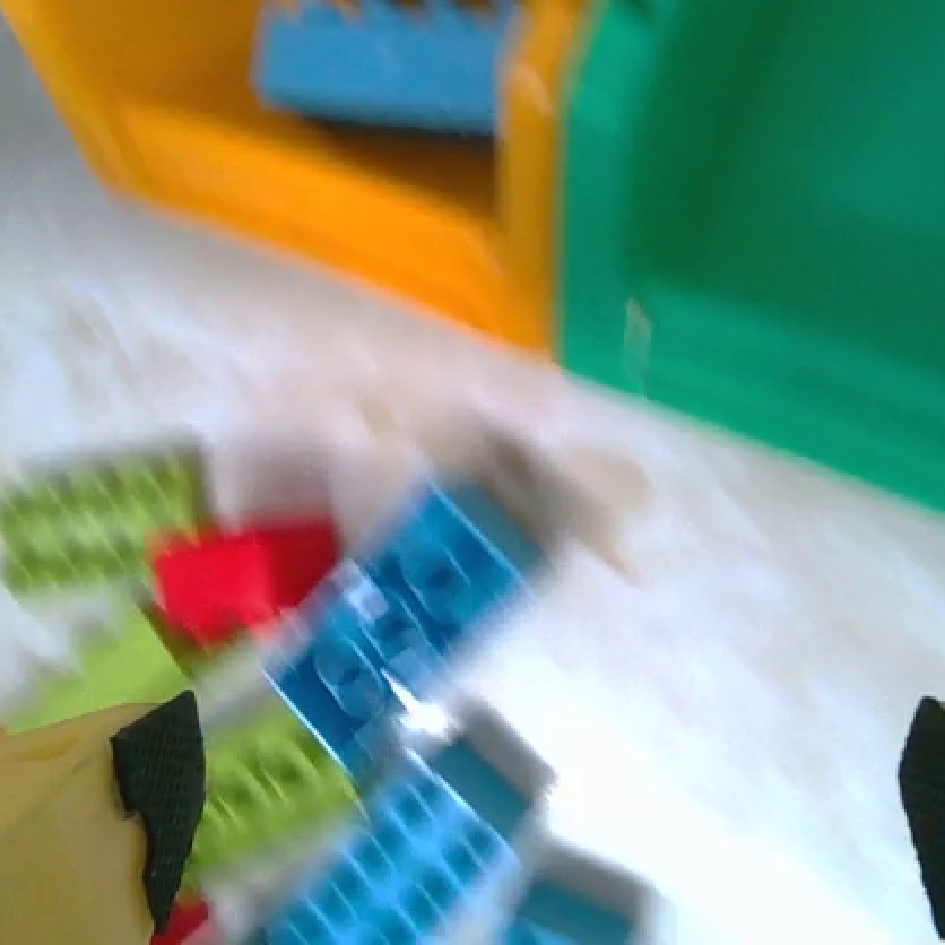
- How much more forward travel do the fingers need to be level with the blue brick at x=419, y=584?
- ~93mm
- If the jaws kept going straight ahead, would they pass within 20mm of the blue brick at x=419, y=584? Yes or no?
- no
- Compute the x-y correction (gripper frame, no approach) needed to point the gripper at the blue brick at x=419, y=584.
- left by 28mm and down by 48mm
